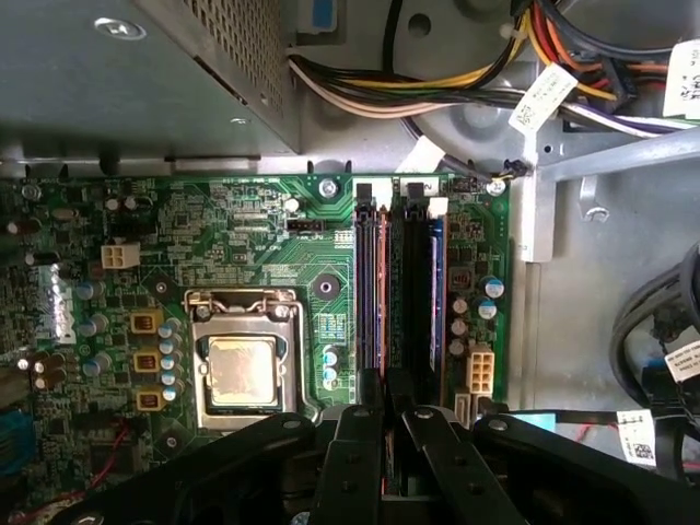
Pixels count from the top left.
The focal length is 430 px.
Input: Estimate the distance from the camera to point 125,353. (in cm)
Output: roughly 20.0 centimeters
Input: Say whether point 547,433 sits closer to the lens than point 588,200 does. Yes or no?
Output: yes
Input: Less than 10 centimeters between the lens and the socket @ 243,366? Yes or no?
Output: no
Input: Looking at this photo, would you say point 35,322 is nearer to the camera than point 549,114? Yes or no?
Output: no
Input: the depth at point 152,288, in cm?
Output: roughly 19.5 centimeters
